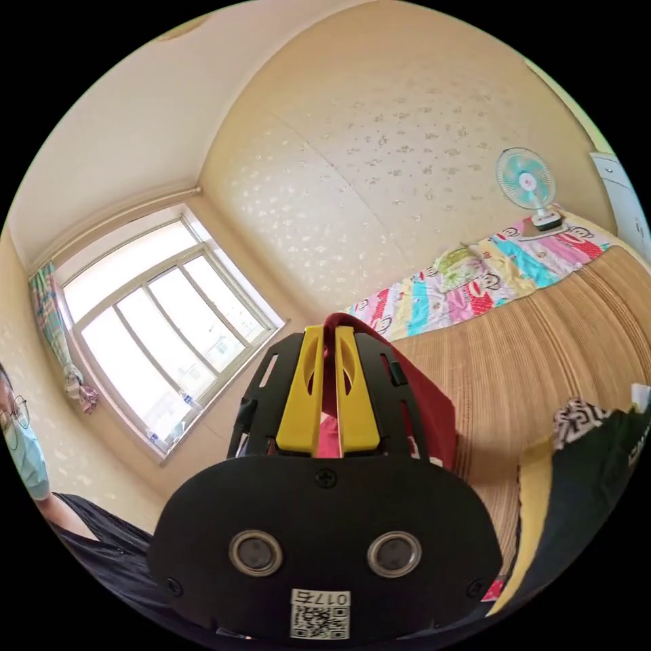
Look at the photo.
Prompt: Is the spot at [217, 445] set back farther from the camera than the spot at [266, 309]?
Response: No.

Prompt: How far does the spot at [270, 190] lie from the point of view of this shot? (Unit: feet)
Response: 5.3 ft.

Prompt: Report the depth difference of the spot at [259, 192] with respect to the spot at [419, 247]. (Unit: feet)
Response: 1.0 ft more distance.

